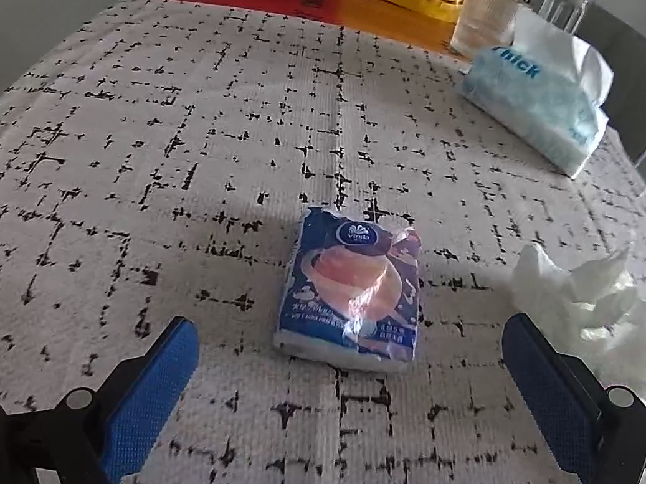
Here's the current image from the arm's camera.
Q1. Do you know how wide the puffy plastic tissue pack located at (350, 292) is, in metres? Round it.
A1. 0.06

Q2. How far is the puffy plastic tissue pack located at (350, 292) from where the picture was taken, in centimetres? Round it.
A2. 15

